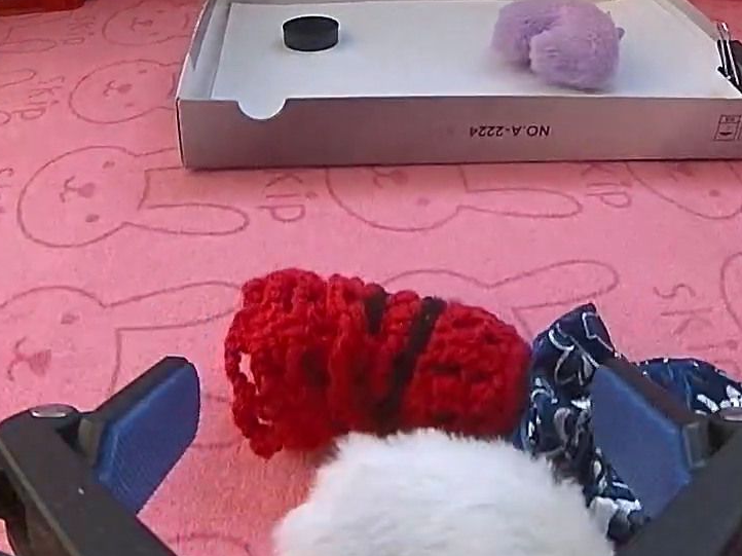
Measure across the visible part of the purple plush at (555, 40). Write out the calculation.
Real span ≈ 7.1 cm
Opposite edges: (493, 29), (617, 52)
Span in the image = √((617 − 493)² + (52 − 29)²) = 126 px
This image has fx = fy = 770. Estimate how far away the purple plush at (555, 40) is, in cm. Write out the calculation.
Depth = focal length × real span ÷ span in the image = 770 × 7.1 ÷ 126 = 43.4 cm
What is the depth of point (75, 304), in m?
0.262
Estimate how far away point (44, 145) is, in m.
0.353
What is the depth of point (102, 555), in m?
0.065
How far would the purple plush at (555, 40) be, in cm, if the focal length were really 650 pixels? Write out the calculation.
Depth = focal length × real span ÷ span in the image = 650 × 7.1 ÷ 126 = 36.6 cm
